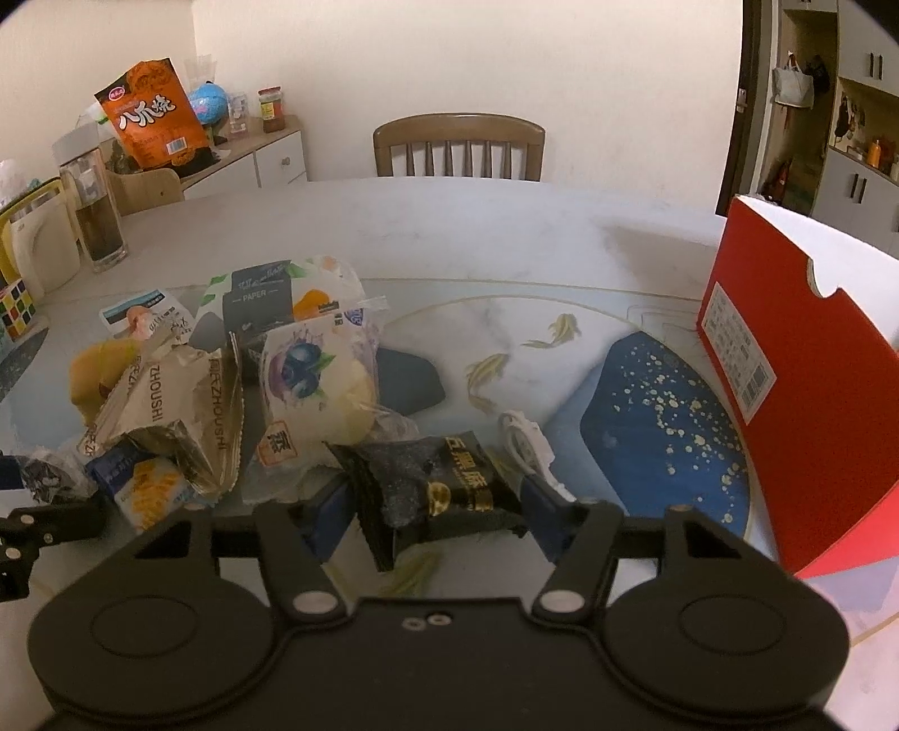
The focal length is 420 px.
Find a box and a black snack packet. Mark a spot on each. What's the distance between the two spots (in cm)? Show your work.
Box: at (797, 326), depth ~ 15.3 cm
Black snack packet: at (432, 488), depth ~ 13.2 cm
Difference across the image ~ 19.4 cm
Depth difference = 15.3 - 13.2 = 2.1 cm
Total distance = sqrt(difference across the image**2 + depth difference**2) = sqrt(19.4**2 + 2.1**2) = 19.5 cm
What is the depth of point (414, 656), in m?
0.046
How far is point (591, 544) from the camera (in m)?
0.074
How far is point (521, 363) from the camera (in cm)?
25.1
